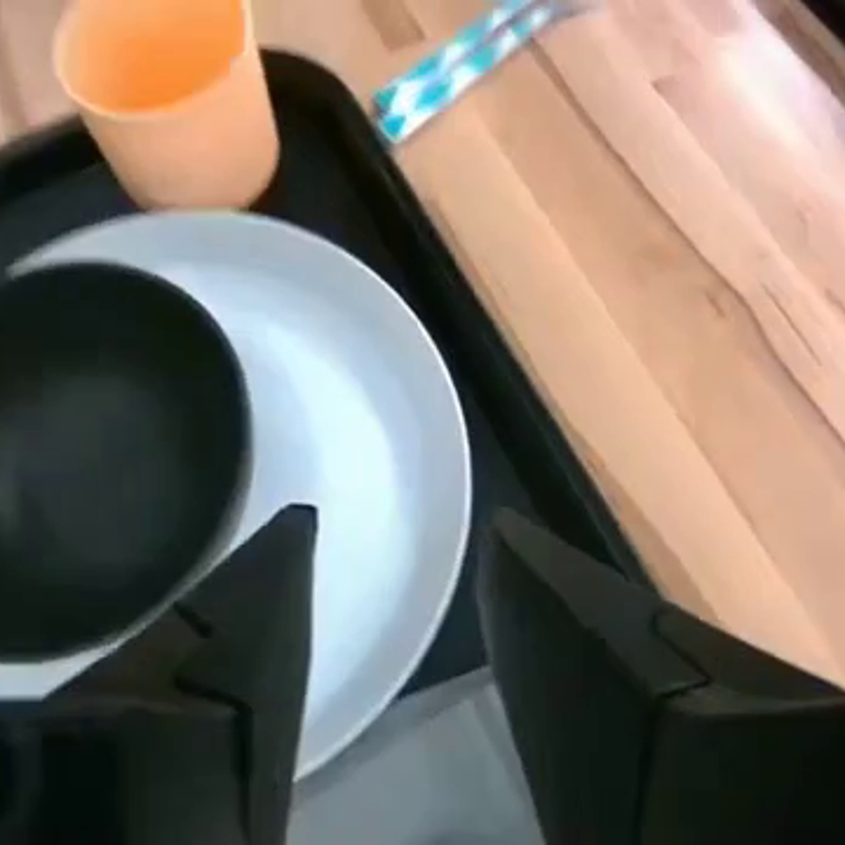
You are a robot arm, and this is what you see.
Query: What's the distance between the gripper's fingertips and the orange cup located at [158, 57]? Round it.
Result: Roughly 32 cm.
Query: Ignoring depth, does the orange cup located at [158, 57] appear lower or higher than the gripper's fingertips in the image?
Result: Higher.
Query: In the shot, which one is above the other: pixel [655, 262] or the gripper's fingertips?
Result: Pixel [655, 262].
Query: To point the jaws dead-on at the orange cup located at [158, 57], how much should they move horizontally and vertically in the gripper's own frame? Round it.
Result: Left 10 cm; up 9 cm.
